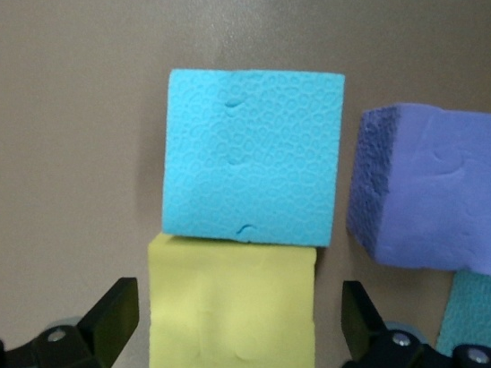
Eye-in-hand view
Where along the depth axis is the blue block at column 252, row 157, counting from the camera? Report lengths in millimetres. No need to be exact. 118
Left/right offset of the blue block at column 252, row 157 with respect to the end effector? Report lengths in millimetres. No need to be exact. right: 7
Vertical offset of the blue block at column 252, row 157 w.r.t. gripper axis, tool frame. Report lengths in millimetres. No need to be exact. up: 70
